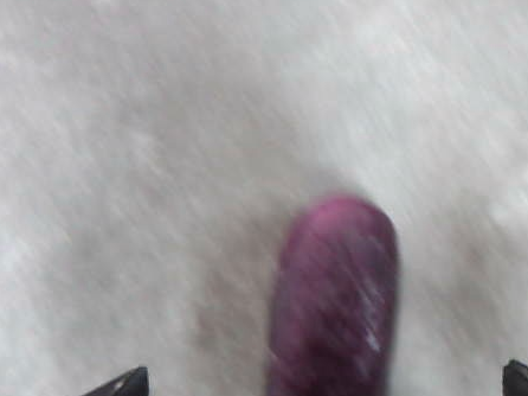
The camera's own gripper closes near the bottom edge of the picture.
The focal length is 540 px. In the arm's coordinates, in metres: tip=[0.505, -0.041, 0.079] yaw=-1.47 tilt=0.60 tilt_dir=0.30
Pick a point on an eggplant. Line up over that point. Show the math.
Eggplant: pixel (328, 365)
Spot straight below the gripper: (339, 383)
Error right in the image ≈ -0.003 m
Error up in the image ≈ 0.005 m
Image right, in the arm's axes = (cos(yaw), sin(yaw)) = (cos(-1.47), sin(-1.47)) = (0.101, -0.995)
Image up, in the arm's axes = (-sin(yaw), cos(yaw)) = (0.995, 0.101)
Move = error right × image right + error up × image up = -0.003 × (0.101, -0.995) + 0.005 × (0.995, 0.101) = (0.005, 0.003) m
Target = tip + move = (0.505, -0.041) + (0.005, 0.003) = (0.510, -0.038) m
Distance to move = √(0.005² + 0.003²) = 0.006 m
Lined up already (within 0.02 m)? 0.006 < 0.02, so yes
